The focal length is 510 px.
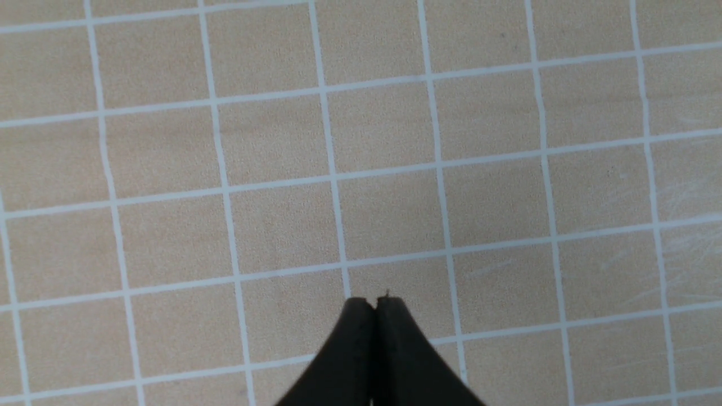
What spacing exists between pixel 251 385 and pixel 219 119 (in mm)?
117

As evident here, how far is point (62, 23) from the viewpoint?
0.715ft

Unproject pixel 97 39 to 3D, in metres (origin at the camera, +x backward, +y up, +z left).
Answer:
(-0.219, 0.073, 0.114)

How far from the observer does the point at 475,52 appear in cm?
22.7

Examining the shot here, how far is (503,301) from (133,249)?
16.4cm

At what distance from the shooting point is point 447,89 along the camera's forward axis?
0.23m

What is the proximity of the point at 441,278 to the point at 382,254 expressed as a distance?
28 mm

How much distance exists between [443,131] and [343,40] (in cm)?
5.9

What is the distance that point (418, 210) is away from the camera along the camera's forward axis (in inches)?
8.93

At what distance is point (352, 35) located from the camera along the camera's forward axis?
22.4cm

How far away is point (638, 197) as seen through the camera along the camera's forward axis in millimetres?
231

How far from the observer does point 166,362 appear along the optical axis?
0.730 ft

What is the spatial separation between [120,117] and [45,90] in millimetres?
33

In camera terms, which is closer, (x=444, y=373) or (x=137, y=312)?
(x=444, y=373)

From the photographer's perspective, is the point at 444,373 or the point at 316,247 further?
the point at 316,247

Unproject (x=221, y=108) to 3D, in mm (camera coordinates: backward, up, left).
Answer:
(-222, 44, 61)

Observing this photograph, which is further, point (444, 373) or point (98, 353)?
point (98, 353)

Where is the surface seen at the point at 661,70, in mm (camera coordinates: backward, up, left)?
(-231, 63, -134)

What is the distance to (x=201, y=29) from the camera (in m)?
0.22

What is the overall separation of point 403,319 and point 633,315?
175 millimetres

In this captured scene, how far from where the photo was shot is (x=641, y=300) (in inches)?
9.15
